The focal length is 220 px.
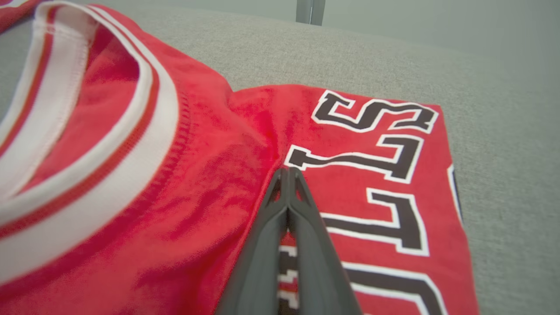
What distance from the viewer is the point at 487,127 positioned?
0.521 ft

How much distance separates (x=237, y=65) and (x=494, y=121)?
218mm

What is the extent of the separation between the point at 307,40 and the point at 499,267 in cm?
24.8

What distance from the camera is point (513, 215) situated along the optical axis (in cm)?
11.3

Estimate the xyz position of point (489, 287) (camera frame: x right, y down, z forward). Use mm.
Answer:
(95, 60, 92)

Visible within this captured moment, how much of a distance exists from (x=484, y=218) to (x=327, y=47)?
20.1 cm

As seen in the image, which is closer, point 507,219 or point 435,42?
point 507,219

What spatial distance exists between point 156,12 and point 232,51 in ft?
0.610

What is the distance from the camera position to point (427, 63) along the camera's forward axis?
225mm

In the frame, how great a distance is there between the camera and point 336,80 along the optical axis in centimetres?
18.5

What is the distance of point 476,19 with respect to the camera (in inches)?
18.09

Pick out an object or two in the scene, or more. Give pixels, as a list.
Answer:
- garment [209, 175]

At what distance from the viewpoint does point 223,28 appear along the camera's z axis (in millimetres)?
255

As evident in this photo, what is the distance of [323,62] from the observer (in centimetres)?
20.6

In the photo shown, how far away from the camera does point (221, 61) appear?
19.7 cm

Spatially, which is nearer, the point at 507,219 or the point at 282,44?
the point at 507,219

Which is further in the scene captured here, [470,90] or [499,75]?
[499,75]

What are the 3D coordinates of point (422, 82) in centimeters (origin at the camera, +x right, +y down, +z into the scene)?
(13.1, -6.8, 19.5)
